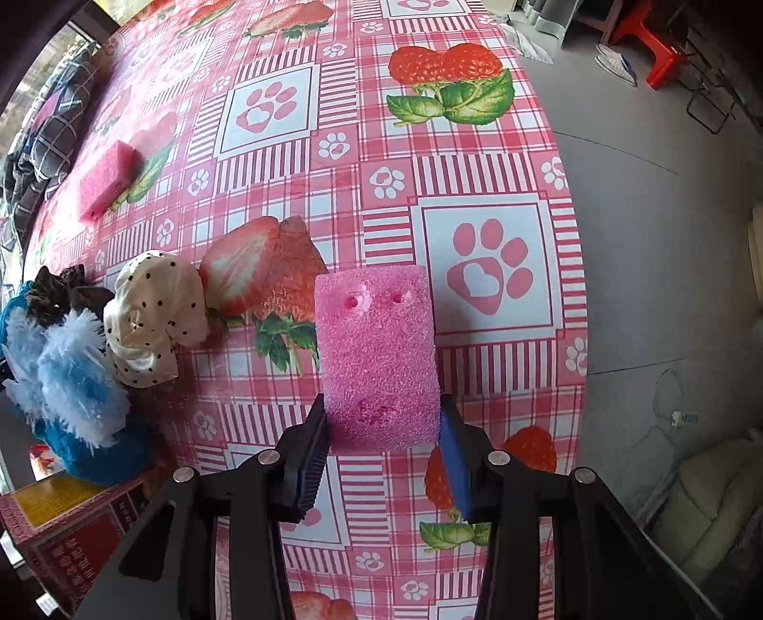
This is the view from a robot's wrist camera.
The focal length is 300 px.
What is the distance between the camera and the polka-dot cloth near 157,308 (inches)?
4.3 inches.
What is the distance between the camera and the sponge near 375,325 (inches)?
4.2 inches.
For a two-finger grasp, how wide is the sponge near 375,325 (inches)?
1.7 inches.
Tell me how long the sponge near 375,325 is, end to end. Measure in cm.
7.0 centimeters.
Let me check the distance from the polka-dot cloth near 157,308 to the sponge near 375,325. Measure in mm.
103 millimeters.
